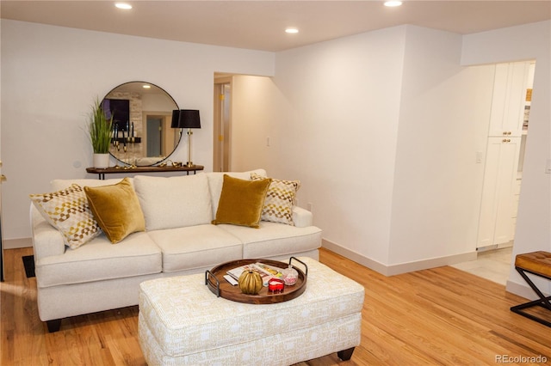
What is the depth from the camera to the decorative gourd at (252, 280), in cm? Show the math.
Opposite edges: (250, 269), (250, 295)
Actual span parallel to the image plane ≈ 13.8 cm
Apparent span = 295 - 269 = 26 px
Focal length ≈ 420 px
Distance from the camera = focal length · actual span / apparent span = 420 · 13.8 / 26 = 222.9 cm
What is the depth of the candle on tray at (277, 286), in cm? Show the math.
Opposite edges: (267, 286), (284, 286)
Actual span parallel to the image plane ≈ 9.1 cm
Apparent span = 284 - 267 = 17 px
Distance from the camera = focal length · actual span / apparent span = 420 · 9.1 / 17 = 224.8 cm
